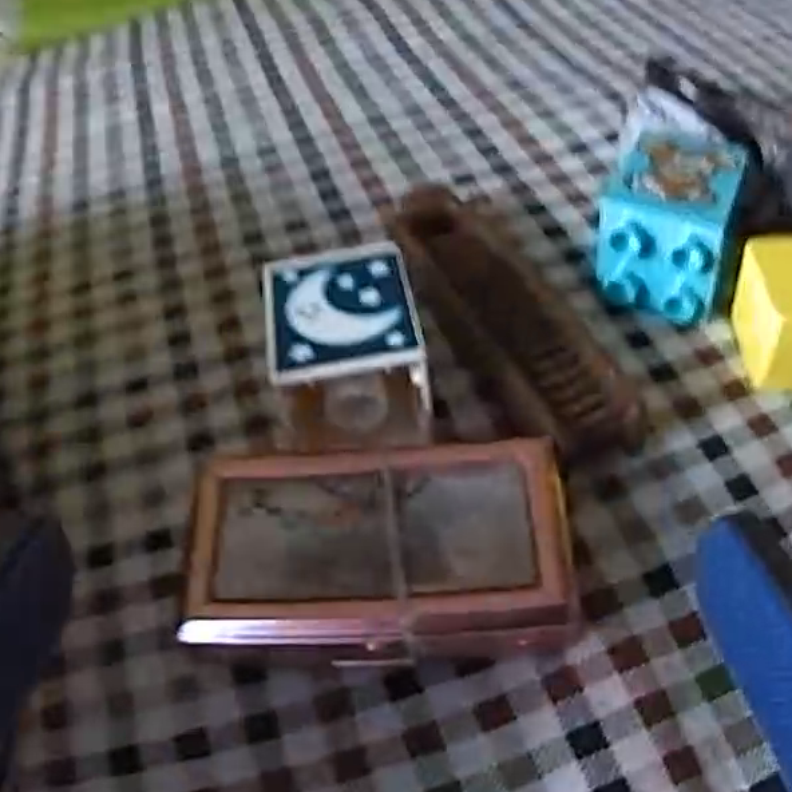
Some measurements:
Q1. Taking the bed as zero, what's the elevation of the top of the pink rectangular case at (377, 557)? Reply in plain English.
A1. Its top is 0.017 m up.

